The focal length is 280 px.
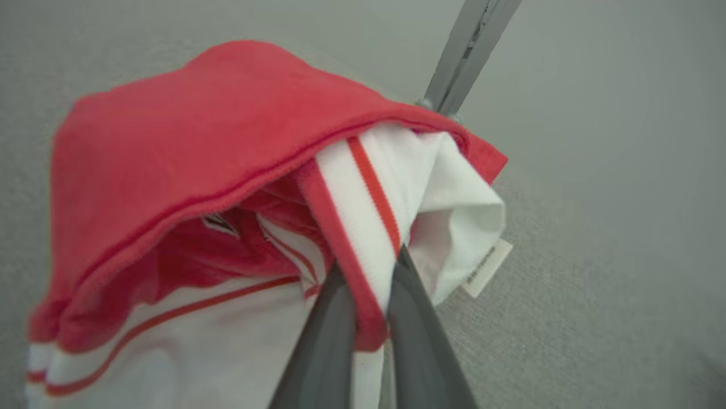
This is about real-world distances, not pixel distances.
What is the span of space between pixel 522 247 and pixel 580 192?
0.44m

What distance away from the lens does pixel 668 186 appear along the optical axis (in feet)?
1.42

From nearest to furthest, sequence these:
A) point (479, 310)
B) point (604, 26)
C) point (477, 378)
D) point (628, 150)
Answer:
point (477, 378) < point (479, 310) < point (604, 26) < point (628, 150)

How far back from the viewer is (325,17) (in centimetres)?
58.3

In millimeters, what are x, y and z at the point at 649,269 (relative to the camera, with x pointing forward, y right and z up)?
(228, 246, -57)

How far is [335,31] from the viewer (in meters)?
0.59

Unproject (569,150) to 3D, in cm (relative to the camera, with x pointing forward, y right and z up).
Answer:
(48.7, 36.9, 9.3)

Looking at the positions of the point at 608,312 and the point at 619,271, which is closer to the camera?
the point at 608,312

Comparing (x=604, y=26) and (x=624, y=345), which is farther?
(x=604, y=26)

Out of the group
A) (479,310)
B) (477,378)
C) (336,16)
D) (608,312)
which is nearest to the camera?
(477,378)

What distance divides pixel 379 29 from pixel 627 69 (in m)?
0.41

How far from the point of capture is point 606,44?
1.253 ft

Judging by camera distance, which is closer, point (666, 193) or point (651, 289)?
point (651, 289)

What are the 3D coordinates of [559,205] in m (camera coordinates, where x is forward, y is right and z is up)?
(0.253, 0.181, -0.002)

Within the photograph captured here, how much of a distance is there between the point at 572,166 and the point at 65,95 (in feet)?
2.19

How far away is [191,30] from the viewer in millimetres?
269

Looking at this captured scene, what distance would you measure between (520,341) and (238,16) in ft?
1.35

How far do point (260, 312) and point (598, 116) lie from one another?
1.833ft

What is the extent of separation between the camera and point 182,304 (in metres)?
0.12

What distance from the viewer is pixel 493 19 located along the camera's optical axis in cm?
44.0

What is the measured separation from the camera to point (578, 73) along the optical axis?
1.374 feet

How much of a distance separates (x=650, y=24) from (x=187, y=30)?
564mm

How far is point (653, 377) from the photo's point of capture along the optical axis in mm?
159
